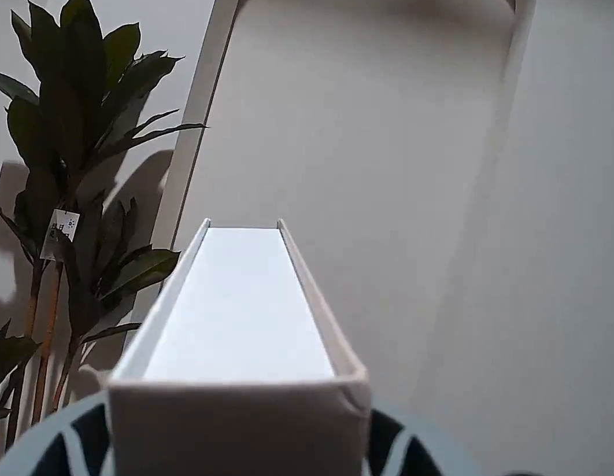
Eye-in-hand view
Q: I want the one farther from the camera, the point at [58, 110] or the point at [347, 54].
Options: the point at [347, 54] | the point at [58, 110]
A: the point at [347, 54]
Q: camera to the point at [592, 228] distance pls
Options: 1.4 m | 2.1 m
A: 1.4 m
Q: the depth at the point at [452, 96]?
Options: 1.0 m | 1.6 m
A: 1.6 m
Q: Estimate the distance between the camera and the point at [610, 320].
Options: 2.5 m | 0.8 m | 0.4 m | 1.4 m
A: 1.4 m
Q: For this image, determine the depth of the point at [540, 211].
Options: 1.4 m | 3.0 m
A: 1.4 m
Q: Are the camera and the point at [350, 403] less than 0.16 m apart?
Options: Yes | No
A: Yes
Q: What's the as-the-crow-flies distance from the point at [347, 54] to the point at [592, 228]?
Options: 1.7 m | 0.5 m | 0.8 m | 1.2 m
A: 0.8 m
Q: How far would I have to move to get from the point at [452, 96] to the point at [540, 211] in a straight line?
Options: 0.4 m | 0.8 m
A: 0.4 m
